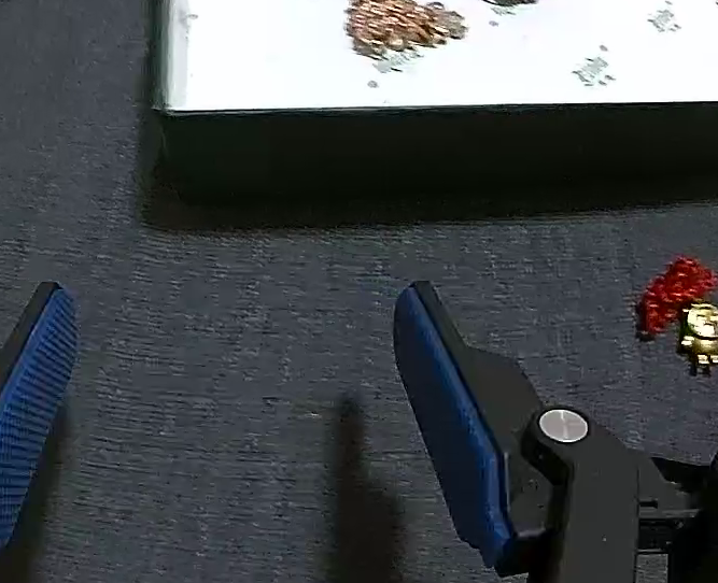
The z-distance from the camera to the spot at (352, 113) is 14.7cm.
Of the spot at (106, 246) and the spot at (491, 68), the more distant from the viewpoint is the spot at (491, 68).
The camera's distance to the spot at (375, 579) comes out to 13.4cm.
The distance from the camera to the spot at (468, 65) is 21.0cm.
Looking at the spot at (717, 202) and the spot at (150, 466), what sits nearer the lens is the spot at (150, 466).
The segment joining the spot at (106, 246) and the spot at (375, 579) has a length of 10.4cm.
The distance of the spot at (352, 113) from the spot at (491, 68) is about 8.5cm.
